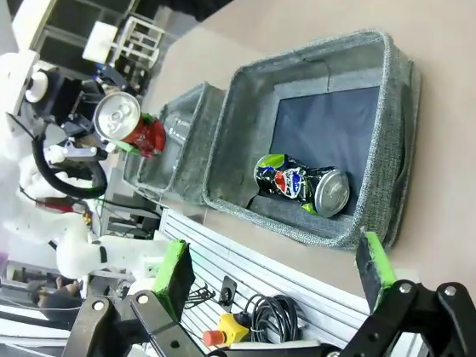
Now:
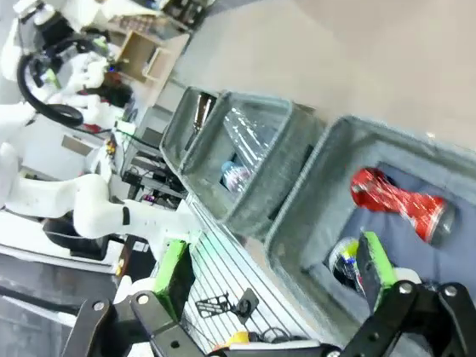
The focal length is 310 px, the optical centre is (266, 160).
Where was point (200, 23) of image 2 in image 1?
[146, 86]
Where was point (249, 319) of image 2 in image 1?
[233, 304]
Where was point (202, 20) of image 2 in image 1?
[147, 83]
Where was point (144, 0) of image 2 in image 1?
[89, 76]
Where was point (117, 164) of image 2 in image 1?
[95, 231]
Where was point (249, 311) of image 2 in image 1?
[230, 297]
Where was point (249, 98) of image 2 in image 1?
[179, 100]
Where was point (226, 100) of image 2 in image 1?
[164, 112]
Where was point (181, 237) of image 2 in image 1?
[161, 260]
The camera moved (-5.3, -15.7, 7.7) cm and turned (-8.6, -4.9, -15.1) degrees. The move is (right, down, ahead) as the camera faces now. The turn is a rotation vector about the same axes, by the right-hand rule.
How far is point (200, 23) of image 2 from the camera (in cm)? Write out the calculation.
Same point in image 1: (146, 86)
Lens distortion: too large to triangulate
Depth by eye ≈ 536.8 cm
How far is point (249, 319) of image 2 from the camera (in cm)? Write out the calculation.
Same point in image 1: (233, 304)
Lens distortion: too large to triangulate
Depth by eye ≈ 67.2 cm
